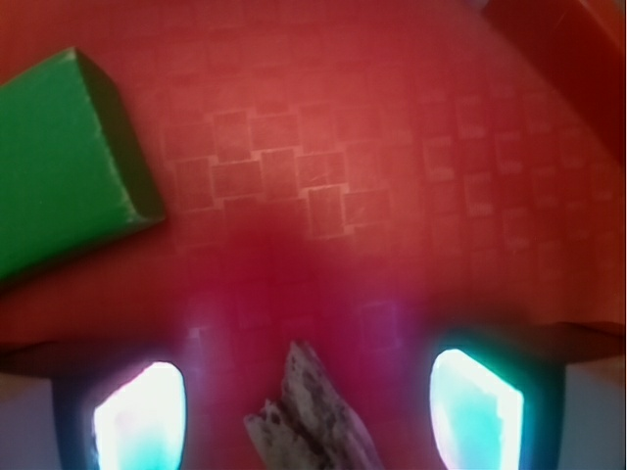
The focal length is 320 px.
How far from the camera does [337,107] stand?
80 millimetres

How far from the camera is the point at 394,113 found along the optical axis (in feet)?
0.266

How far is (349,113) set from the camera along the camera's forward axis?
0.262 ft

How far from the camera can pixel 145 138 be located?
7.4 cm

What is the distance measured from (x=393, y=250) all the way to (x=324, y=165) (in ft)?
0.088

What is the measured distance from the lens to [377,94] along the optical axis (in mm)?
81

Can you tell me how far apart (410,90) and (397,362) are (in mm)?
70

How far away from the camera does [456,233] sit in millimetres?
82

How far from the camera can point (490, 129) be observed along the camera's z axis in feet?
0.272

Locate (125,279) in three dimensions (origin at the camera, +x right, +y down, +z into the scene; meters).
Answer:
(-0.040, 0.009, 0.074)

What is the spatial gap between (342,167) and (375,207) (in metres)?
0.013

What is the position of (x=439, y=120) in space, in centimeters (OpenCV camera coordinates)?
(3.7, -3.1, 8.2)

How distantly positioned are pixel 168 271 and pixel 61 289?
2.6cm

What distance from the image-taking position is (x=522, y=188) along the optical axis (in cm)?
8.3

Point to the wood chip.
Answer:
(308, 417)

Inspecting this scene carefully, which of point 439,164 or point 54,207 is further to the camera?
point 439,164
